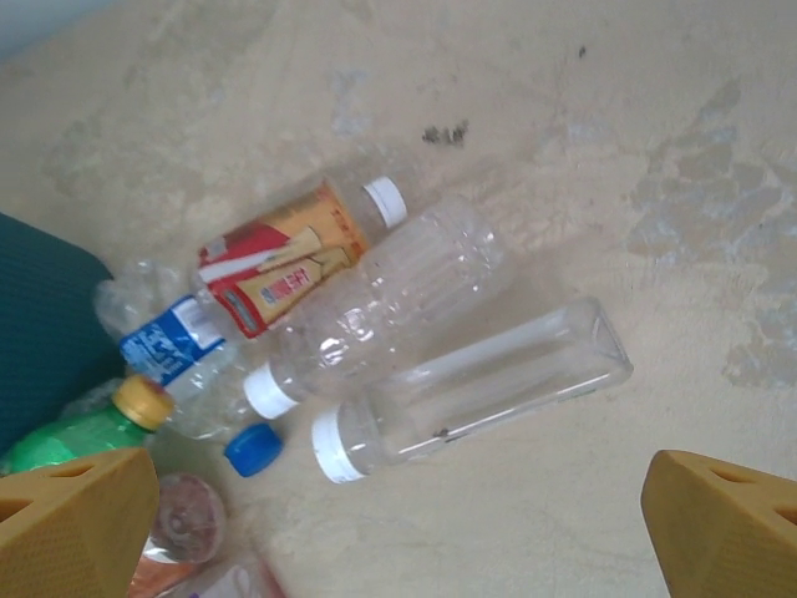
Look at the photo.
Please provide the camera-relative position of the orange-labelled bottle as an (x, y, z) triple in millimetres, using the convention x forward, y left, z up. (274, 57, 22)
